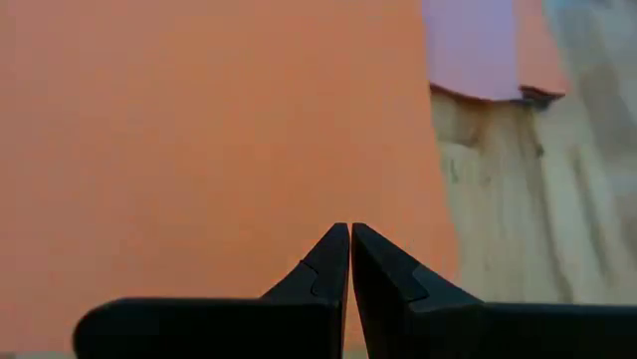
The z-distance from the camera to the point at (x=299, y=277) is 66 millimetres.
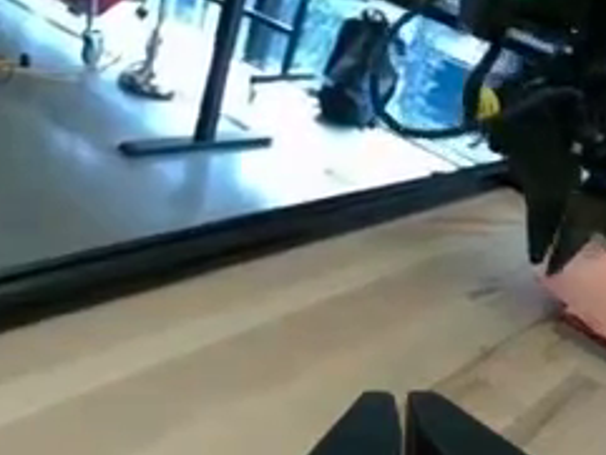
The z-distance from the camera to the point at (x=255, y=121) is 3415 millimetres.
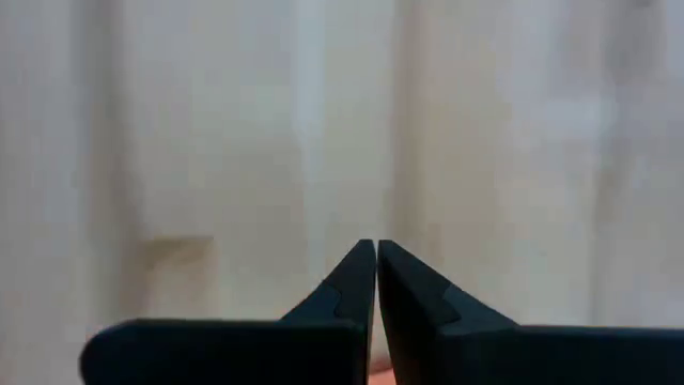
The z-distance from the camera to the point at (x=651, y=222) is 184 millimetres.
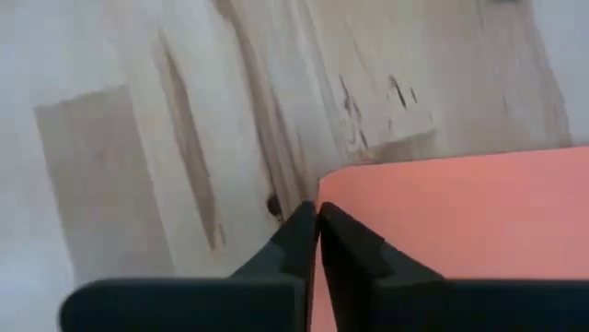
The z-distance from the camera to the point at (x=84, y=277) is 132 millimetres.
